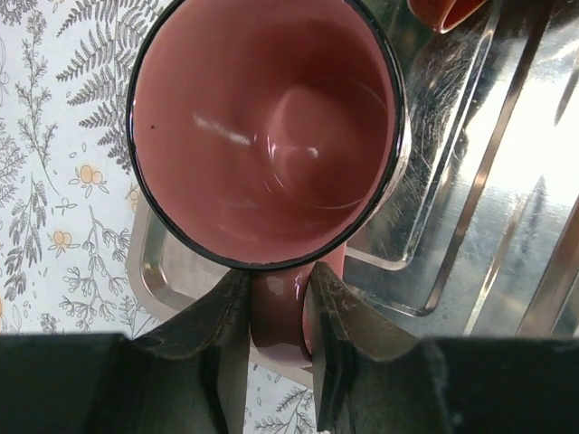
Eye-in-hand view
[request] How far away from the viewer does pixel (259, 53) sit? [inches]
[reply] The depth is 5.7 inches.
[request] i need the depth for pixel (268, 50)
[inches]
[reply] Its depth is about 5.6 inches.
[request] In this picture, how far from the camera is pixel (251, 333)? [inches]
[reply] It's 5.0 inches away.
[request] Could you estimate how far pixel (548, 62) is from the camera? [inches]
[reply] About 7.4 inches.
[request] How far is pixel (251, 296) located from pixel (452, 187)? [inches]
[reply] My estimate is 5.5 inches.
